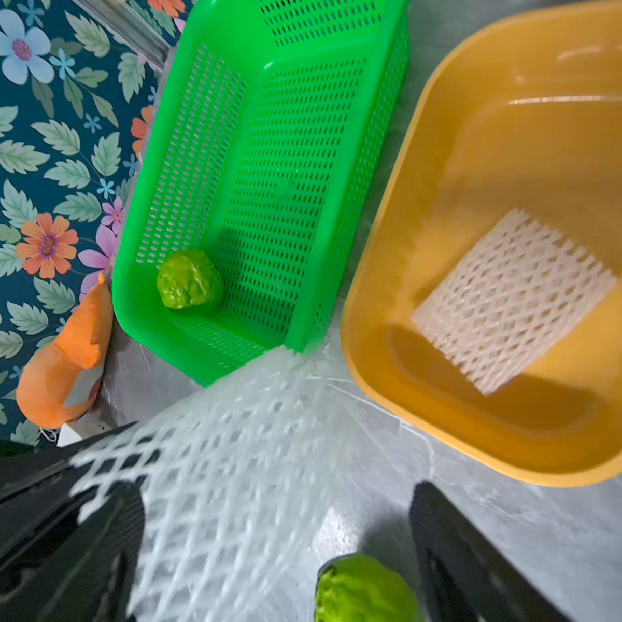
side-to-side offset of the yellow tub located at <580, 117> from fingertips
[inches]

right by 8.4 inches

Along the gripper's pointing direction, how far is the fingertip plane from the yellow tub located at <580, 117> in inches?

8.1 inches

Self-check: in my camera frame, up or down to aim at the yellow tub located at <580, 117>?

up

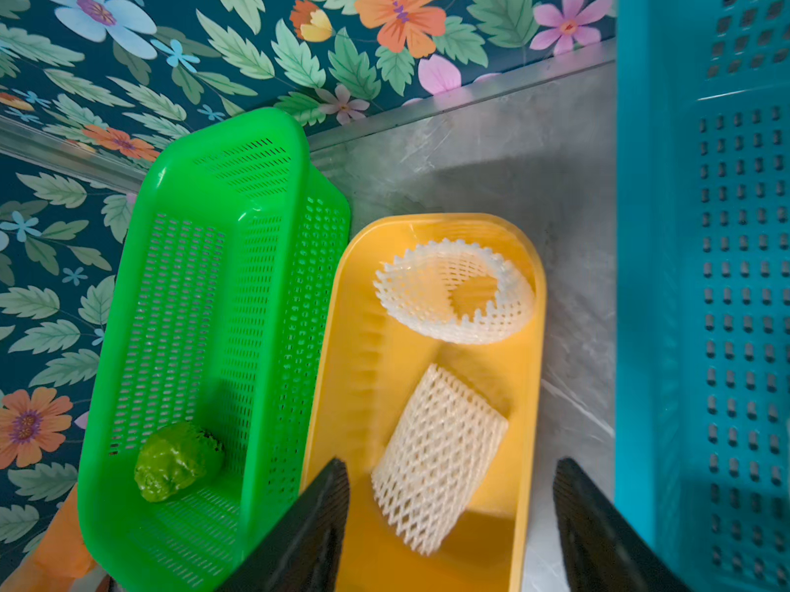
side-to-side offset of the blue basket located at <760, 118> from fingertips
[inches]

right by 7.8 inches

Along the gripper's pointing direction, how far is the fingertip plane from the yellow tray located at <378, 356> in inches?

7.0 inches

Self-check: in my camera frame, up or down to aim at the blue basket located at <760, 118>?

up

